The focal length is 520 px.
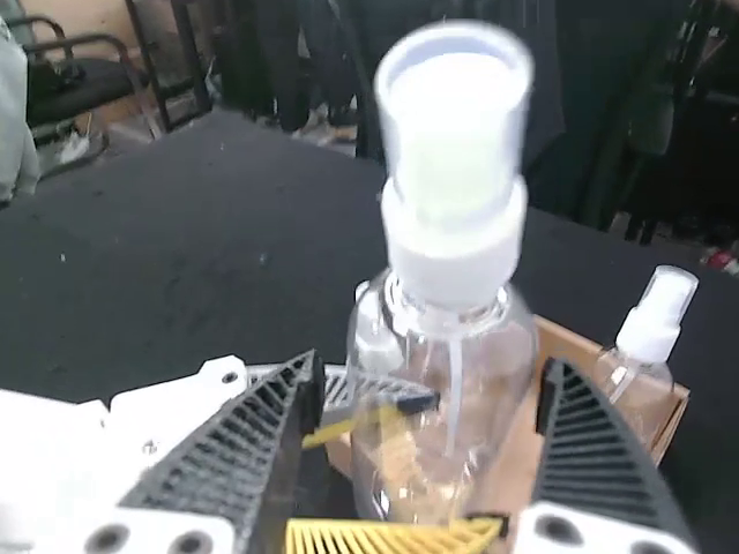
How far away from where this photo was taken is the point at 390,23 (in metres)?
0.731

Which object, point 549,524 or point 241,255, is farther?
point 241,255

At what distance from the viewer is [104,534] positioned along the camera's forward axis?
0.238 ft

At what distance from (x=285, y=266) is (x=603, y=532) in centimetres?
41.9

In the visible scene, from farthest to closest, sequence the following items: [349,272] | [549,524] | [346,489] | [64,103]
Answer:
[64,103]
[349,272]
[346,489]
[549,524]

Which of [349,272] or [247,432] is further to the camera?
[349,272]

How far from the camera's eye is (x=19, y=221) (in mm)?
552

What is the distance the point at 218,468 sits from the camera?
8.7cm

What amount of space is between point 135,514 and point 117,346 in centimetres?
37.5

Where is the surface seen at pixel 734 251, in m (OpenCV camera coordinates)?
(0.969, -0.050, 1.363)

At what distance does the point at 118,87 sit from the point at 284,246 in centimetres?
158.8

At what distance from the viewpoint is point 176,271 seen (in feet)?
1.565

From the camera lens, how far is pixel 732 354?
367mm

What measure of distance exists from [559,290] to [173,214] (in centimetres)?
38.3

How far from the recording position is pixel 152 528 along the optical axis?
0.072 m

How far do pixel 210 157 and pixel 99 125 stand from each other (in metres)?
1.795

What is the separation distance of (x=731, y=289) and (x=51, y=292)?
1.870 feet

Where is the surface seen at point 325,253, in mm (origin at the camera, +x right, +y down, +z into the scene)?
(-35, -16, 485)

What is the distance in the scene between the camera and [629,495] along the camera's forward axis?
80 millimetres

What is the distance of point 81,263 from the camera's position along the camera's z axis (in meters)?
0.493

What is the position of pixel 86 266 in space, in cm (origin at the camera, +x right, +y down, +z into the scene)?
(-25.8, -0.4, 49.1)

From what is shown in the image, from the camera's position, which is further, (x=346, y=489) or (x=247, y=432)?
(x=346, y=489)

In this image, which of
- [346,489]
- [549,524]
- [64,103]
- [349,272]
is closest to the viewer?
[549,524]
